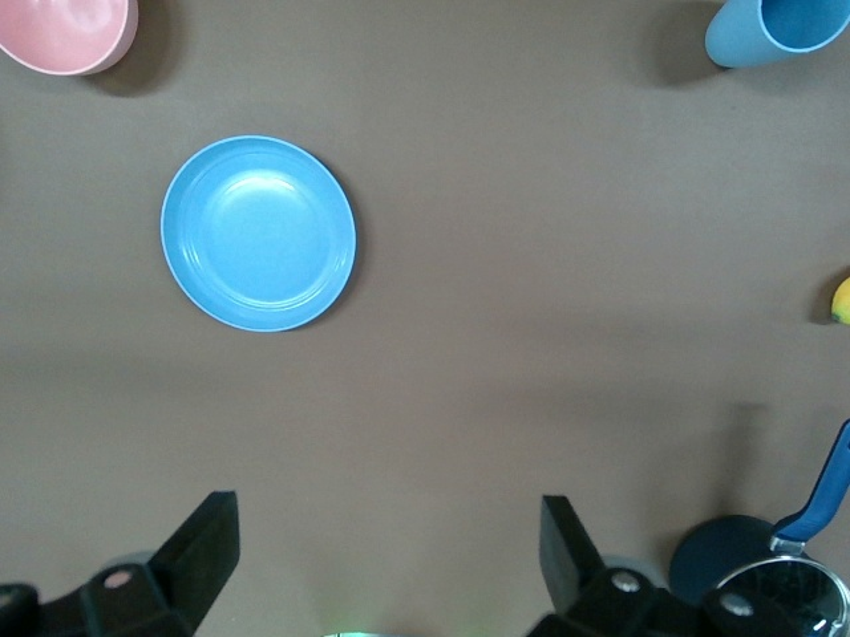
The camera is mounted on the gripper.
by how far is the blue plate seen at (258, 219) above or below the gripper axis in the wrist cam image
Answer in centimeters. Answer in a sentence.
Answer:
Go 12.1 centimetres up.
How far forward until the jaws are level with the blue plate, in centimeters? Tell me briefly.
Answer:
Looks like 38.7 centimetres.
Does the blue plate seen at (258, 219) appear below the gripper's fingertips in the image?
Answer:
No.
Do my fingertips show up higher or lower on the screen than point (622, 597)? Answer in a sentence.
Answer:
The fingertips are higher in the photo.
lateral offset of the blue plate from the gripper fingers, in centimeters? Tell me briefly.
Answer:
Should be 16.2 centimetres to the left.
